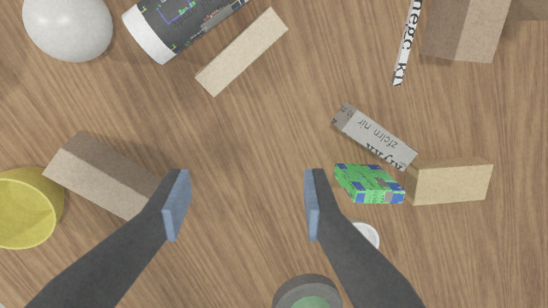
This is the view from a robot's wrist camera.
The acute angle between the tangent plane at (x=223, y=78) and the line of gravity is 90 degrees.
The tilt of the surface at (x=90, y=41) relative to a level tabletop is 50 degrees.
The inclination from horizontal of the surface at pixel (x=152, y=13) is 24 degrees.
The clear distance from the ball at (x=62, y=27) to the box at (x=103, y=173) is 3 inches.
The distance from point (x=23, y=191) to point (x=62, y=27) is 7 inches.
